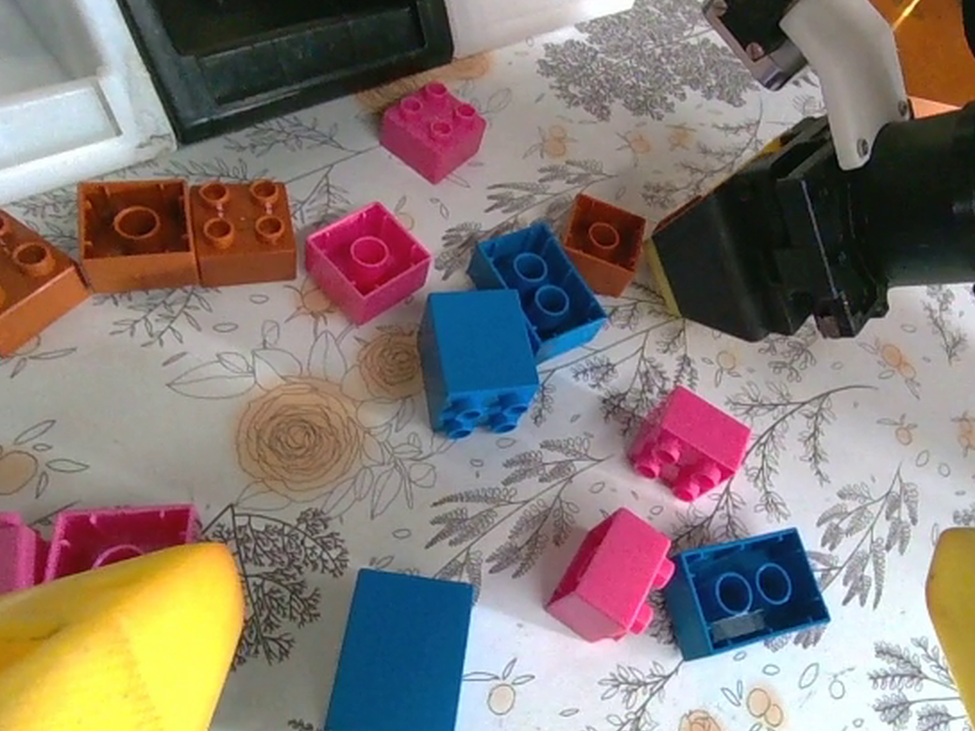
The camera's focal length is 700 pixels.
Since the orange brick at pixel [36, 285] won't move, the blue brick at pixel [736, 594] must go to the left in the image to meet it.
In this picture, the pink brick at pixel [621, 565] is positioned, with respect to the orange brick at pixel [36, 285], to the right.
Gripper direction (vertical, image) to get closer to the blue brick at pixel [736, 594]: down.
